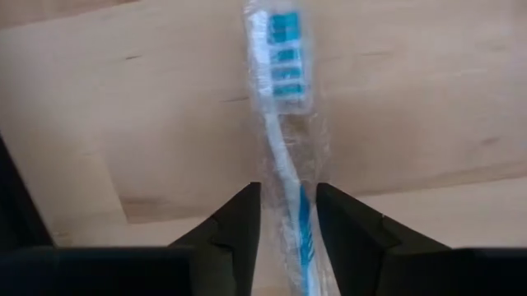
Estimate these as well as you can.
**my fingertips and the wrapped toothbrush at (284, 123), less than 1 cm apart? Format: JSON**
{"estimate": false}

